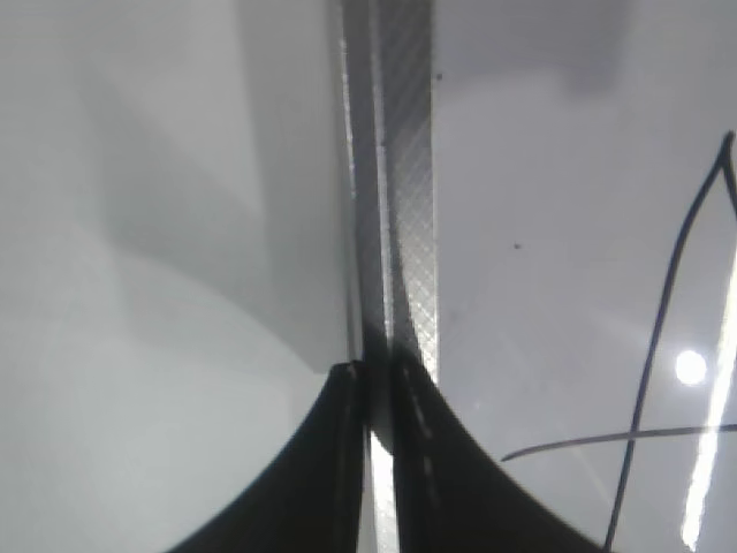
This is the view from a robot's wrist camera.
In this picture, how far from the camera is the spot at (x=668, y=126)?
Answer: 0.159 m, roughly.
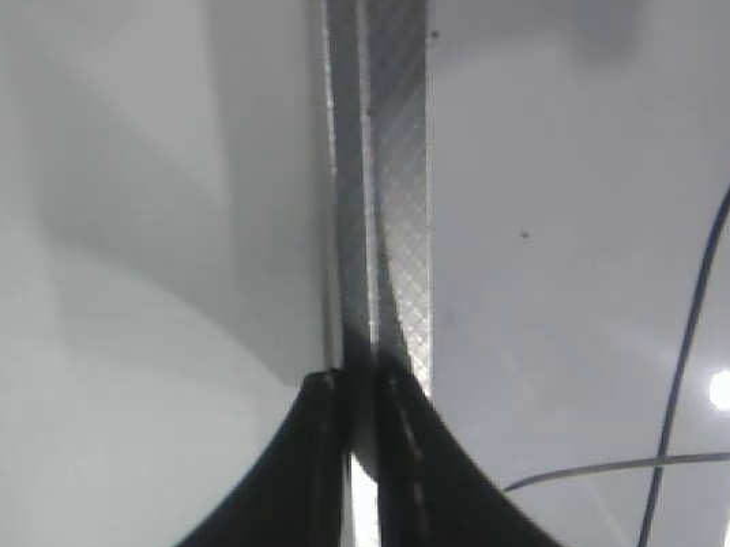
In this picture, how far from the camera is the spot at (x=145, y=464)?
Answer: 0.163 m, roughly.
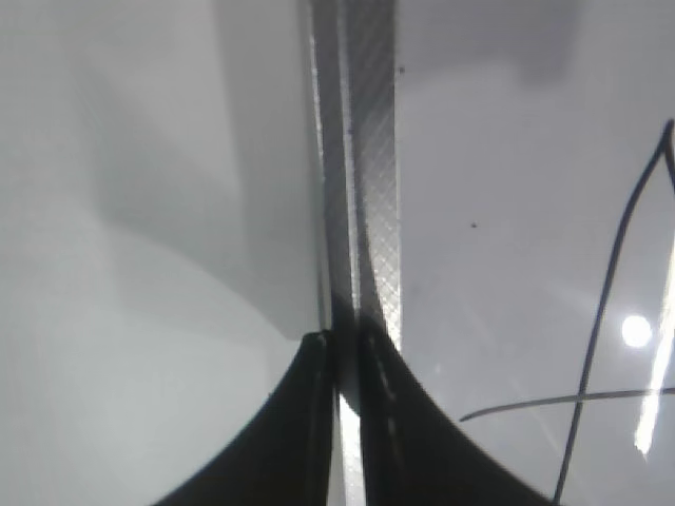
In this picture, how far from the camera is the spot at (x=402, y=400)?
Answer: 0.087 m, roughly.
